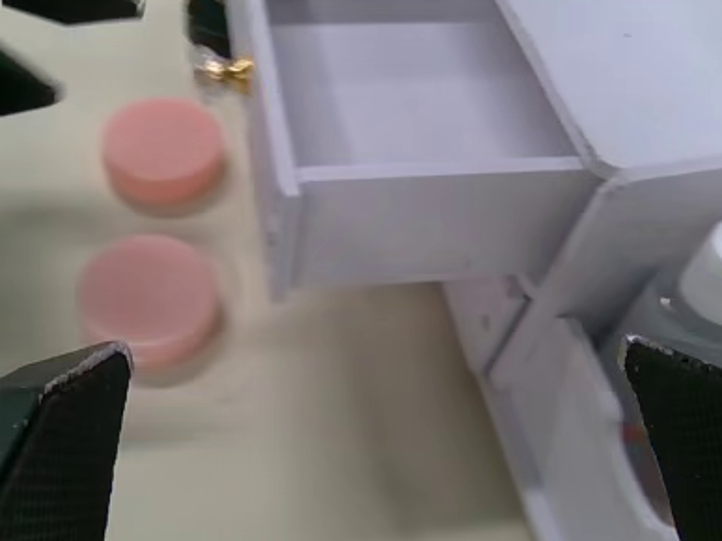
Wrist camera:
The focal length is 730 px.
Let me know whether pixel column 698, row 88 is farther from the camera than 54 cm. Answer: No
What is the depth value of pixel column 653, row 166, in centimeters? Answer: 19.4 cm
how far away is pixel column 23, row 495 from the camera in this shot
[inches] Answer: 2.5 in
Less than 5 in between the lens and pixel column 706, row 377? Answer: Yes
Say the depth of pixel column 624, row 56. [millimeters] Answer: 224 mm
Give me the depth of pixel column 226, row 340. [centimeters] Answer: 28.6 cm
